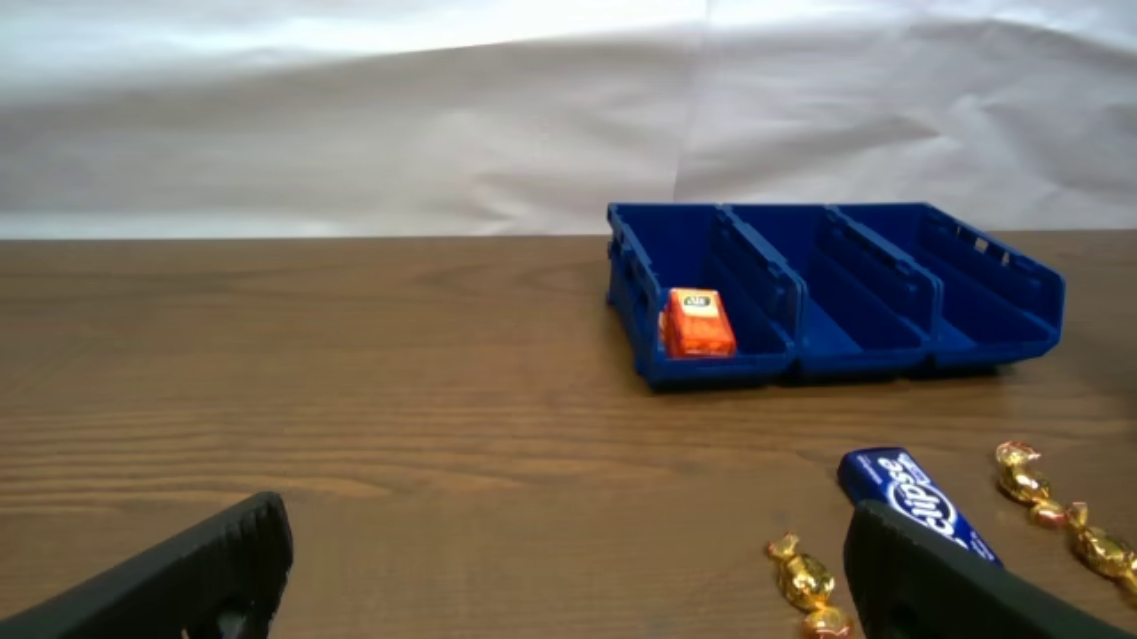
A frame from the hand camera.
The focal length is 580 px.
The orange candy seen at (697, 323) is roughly 4.6 centimeters across.
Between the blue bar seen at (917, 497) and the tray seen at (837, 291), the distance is 22.3 centimeters.
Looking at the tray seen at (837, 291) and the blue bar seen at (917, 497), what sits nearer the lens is the blue bar.
